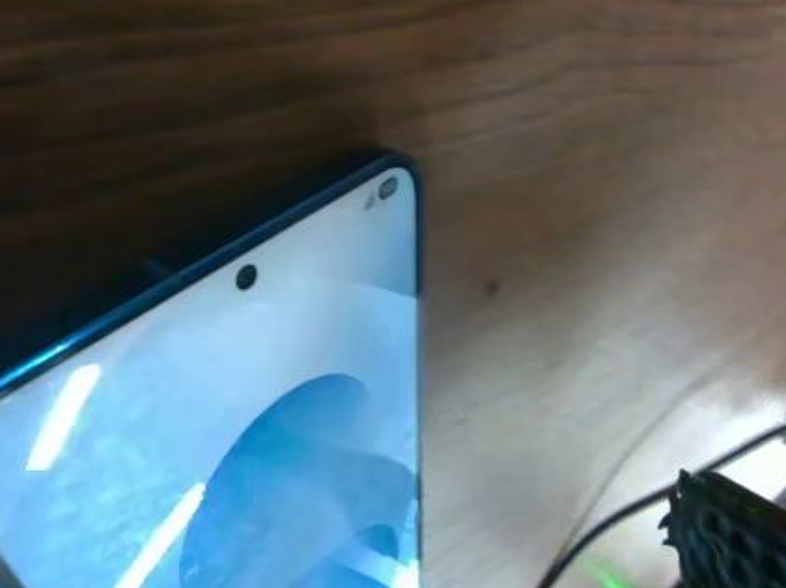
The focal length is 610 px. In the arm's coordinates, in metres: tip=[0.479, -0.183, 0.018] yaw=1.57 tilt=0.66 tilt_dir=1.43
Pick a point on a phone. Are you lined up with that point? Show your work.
Phone: pixel (168, 469)
Where the gripper would land if lowered vertically: (324, 417)
Error right in the picture ≈ -0.028 m
Error up in the picture ≈ 0.007 m (as if seen from straight overhead; perspective puts the point's pixel below the landing spot)
Picture right, in the arm's axes = (cos(yaw), sin(yaw)) = (cos(1.57), sin(1.57)) = (0.001, 1.000)
Picture up, in the arm's axes = (-sin(yaw), cos(yaw)) = (-1.000, 0.001)
Move = error right · picture right + error up · picture up = -0.028 · (0.001, 1.000) + 0.007 · (-1.000, 0.001) = (-0.007, -0.028) m
Goal = tip + move = (0.479, -0.183) + (-0.007, -0.028) = (0.472, -0.211) m
Length of the move = √((-0.007)² + (-0.028)²) = 0.029 m
Lined up (within 0.02 m)? 0.029 ≥ 0.02, so no
